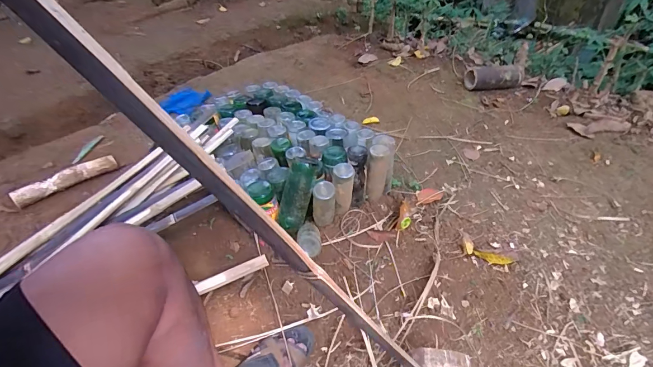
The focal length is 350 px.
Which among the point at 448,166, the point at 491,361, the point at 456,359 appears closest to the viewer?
the point at 456,359

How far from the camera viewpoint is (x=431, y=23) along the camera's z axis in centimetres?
255.7

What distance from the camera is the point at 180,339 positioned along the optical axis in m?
0.53

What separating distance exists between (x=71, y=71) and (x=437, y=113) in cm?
233.6

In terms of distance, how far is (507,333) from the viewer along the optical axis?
0.78 metres

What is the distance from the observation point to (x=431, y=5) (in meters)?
2.02

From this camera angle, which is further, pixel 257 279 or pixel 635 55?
pixel 635 55

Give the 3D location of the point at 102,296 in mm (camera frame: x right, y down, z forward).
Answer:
(-257, 130, 419)

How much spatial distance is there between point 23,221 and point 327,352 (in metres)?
1.11

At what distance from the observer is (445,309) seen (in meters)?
0.83

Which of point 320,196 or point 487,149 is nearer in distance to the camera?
point 320,196

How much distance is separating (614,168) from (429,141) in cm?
63.0

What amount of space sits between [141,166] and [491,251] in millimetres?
1010

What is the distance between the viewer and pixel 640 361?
28.26 inches

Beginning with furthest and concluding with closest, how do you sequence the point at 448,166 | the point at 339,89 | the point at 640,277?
the point at 339,89, the point at 448,166, the point at 640,277

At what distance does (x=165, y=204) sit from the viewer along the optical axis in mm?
923

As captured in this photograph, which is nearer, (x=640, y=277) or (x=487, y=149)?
(x=640, y=277)

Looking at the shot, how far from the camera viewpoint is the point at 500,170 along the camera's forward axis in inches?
47.47

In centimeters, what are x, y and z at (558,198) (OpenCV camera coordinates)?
(73.7, 4.6, 108.4)

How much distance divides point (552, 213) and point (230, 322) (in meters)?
0.96

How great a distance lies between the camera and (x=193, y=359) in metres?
0.54

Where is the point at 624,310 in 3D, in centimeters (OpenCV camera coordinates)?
(70.9, 30.1, 80.4)

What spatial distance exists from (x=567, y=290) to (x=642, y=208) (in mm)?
444
